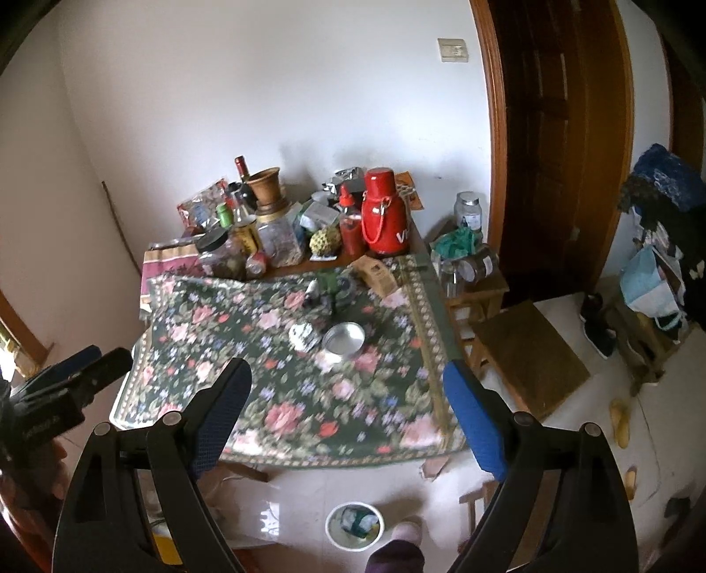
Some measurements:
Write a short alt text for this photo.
A cluttered household table stands against a white wall, with a wooden door and a pile of clothes to the right.
What's the distance from my viewpoint to the round metal tin located at 344,338?
0.474 meters
Along the viewing direction, how far away is the dark floral cloth located at 264,388?
0.433 meters
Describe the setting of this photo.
A room in a home
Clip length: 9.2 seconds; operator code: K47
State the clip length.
9.2 seconds
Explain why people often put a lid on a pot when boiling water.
A lid traps heat and steam, so the water boils faster and uses less energy.
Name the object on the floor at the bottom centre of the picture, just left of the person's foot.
It is a white bin with some rubbish inside.
Estimate the distance that separates the crumpled silvery wad located at 303,335 and the spot at pixel 450,200.
0.749 meters
